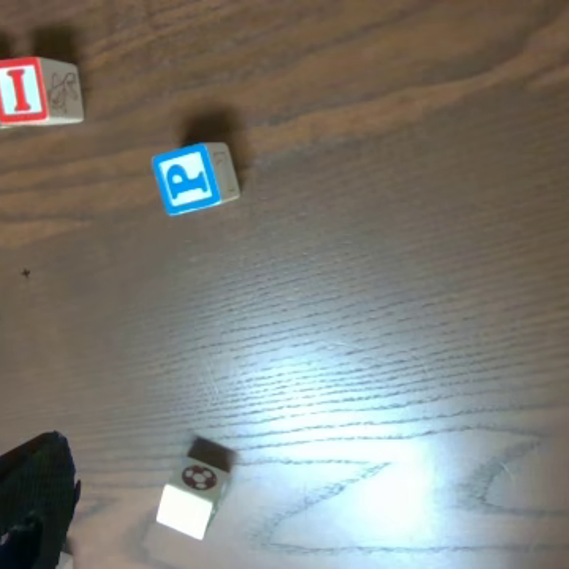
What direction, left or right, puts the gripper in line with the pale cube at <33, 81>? Left
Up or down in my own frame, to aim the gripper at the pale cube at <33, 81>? Up
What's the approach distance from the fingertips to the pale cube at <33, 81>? Around 7.7in
